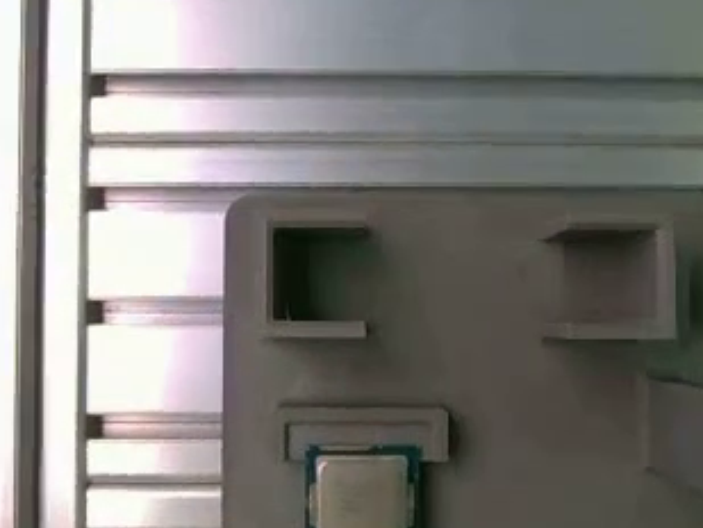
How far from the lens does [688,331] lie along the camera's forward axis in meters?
0.31

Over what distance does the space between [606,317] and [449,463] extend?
73 millimetres

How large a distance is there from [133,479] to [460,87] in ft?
0.59

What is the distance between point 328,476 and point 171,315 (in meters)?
0.08

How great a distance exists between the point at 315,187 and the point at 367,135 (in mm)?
26

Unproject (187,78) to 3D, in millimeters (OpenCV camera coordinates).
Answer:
(-58, -66, 320)

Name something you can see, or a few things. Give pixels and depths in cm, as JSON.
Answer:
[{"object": "cpu", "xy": [362, 506], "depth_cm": 29.0}]

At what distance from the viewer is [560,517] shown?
0.30 meters

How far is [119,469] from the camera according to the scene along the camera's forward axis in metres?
0.31

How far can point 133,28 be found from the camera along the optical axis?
0.32m

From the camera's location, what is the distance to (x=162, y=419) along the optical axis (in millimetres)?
315

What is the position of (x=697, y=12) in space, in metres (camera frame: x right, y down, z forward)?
(0.124, -0.090, 0.322)

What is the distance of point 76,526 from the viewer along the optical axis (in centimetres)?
30.9

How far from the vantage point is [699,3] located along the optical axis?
32.2 cm

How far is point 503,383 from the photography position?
0.31 meters
